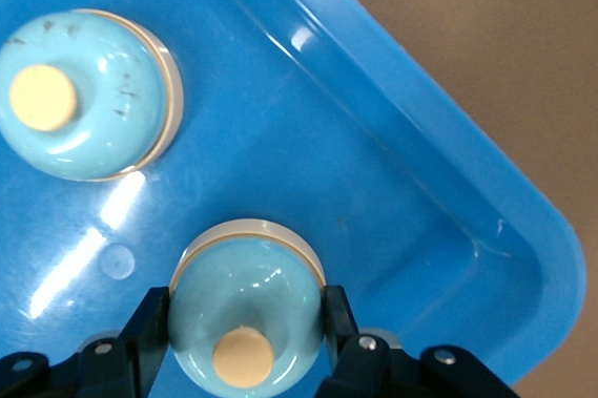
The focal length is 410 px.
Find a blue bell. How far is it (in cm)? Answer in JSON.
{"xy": [245, 320], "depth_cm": 12.9}
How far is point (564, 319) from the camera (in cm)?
13.9
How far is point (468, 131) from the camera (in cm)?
13.2
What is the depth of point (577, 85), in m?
0.160
